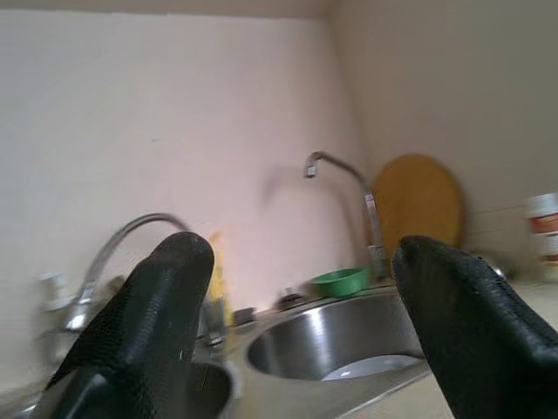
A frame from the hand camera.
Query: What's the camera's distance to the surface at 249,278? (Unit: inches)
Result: About 32.0 in
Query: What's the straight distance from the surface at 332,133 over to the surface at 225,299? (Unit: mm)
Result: About 499 mm
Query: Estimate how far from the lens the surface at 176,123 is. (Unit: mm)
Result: About 813 mm
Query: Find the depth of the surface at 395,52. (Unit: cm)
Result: About 81.9 cm
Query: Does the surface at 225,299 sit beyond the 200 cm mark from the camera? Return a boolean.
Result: False
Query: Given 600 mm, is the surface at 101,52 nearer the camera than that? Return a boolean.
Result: False
